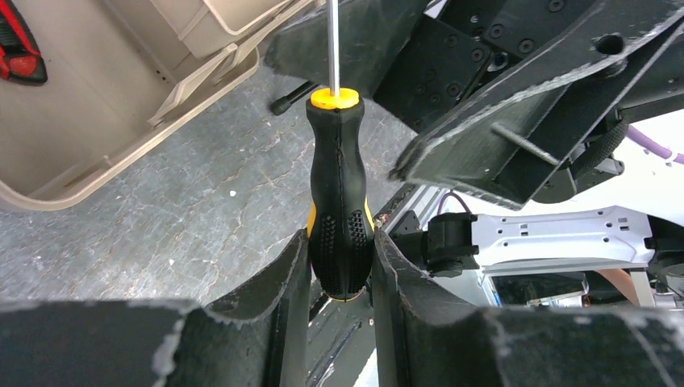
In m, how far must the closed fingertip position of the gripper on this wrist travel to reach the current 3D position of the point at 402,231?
0.474

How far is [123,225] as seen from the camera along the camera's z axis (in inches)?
11.81

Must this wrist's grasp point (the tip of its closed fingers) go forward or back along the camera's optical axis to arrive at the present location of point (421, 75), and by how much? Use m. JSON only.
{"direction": "forward", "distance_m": 0.025}

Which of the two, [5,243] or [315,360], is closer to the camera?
[5,243]

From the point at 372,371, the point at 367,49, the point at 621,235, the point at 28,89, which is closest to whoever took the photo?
the point at 367,49

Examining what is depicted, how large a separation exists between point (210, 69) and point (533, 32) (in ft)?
0.672

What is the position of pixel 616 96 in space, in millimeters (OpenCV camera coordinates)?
(98, -36, 126)

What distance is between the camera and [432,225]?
0.519 metres

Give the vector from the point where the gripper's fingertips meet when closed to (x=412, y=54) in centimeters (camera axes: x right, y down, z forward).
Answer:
(3.5, -8.9, 2.7)

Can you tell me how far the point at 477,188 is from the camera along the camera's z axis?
0.130 metres

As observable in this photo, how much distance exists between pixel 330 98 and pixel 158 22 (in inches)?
11.77

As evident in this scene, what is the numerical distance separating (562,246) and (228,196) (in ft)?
1.329

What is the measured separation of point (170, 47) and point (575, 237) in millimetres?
494

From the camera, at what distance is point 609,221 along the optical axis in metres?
0.410

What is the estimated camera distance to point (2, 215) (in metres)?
0.246

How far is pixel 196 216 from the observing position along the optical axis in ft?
1.153

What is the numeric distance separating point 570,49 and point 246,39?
0.215 meters

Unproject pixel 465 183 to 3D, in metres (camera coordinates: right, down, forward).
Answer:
(0.042, -0.004, 0.124)

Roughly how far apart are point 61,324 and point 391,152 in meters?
0.642

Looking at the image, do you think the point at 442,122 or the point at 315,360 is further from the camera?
the point at 315,360

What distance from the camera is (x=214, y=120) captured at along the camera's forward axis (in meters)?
0.389

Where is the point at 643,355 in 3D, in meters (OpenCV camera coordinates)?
(0.027, 0.015, 0.031)

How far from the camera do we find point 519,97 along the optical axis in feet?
0.346

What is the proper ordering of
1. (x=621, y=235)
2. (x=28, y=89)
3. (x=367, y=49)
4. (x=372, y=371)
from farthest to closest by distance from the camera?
(x=372, y=371) > (x=621, y=235) > (x=28, y=89) > (x=367, y=49)

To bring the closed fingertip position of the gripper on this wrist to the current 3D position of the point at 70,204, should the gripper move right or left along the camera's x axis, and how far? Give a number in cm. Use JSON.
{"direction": "left", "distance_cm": 14.9}

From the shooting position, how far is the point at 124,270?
295 mm

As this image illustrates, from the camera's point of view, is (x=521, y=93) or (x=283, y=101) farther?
(x=283, y=101)
